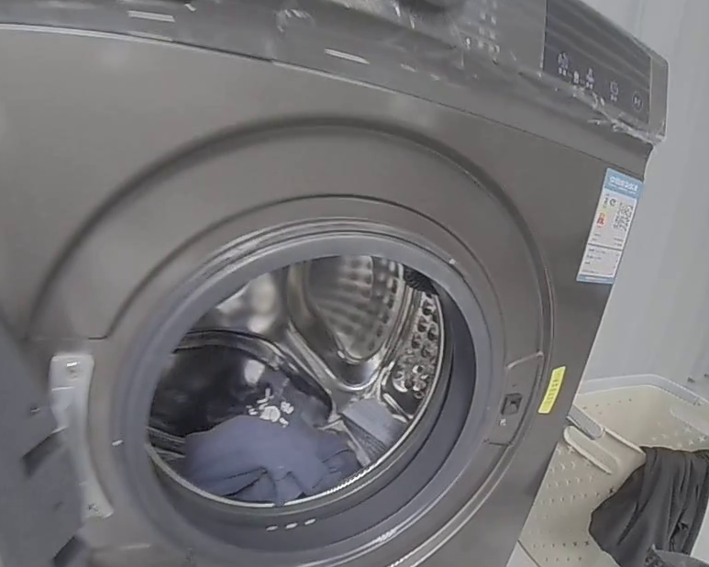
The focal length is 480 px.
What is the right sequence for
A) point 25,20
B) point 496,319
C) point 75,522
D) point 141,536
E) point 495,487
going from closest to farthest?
point 25,20
point 75,522
point 141,536
point 496,319
point 495,487

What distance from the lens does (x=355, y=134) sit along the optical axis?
30.7 centimetres

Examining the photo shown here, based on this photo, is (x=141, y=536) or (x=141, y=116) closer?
(x=141, y=116)

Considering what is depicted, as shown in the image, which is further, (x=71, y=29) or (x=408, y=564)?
(x=408, y=564)

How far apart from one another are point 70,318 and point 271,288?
364 millimetres

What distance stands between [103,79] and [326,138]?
0.136 m

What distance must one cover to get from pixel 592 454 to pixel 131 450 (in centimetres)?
68.9

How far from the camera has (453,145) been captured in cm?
32.8

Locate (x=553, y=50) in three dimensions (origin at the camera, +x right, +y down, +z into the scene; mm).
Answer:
(149, -184, 330)

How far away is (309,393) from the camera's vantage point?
717mm

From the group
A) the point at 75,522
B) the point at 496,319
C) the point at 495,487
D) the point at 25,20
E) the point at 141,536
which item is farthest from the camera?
the point at 495,487

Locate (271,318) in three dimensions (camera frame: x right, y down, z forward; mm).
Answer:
(-113, 47, 646)

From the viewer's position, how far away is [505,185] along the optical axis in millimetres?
361

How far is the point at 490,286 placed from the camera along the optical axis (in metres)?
0.403

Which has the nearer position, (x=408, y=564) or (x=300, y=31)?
(x=300, y=31)

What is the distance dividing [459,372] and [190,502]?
0.279 meters

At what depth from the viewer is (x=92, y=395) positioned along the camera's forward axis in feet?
0.952

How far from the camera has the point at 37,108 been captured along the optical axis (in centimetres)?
22.2

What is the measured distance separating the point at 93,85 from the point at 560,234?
0.371 meters

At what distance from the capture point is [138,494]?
0.322 metres

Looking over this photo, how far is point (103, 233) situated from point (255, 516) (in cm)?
32.2

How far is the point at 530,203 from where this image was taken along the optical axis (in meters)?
0.376

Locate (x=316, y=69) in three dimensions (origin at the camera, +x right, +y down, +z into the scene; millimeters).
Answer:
(-24, -127, 272)
